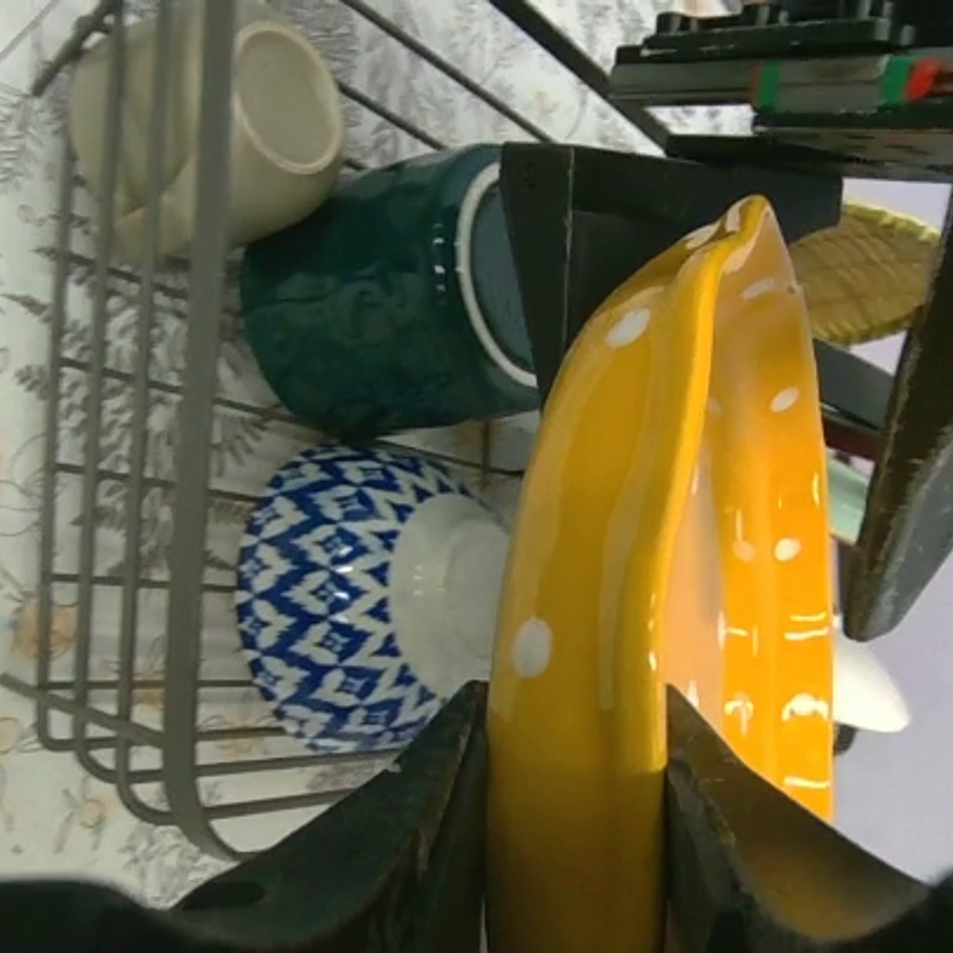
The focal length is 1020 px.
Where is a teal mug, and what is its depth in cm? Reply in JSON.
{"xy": [380, 300], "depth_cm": 30.2}
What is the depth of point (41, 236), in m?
0.301
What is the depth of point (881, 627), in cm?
17.5
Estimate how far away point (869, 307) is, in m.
0.482
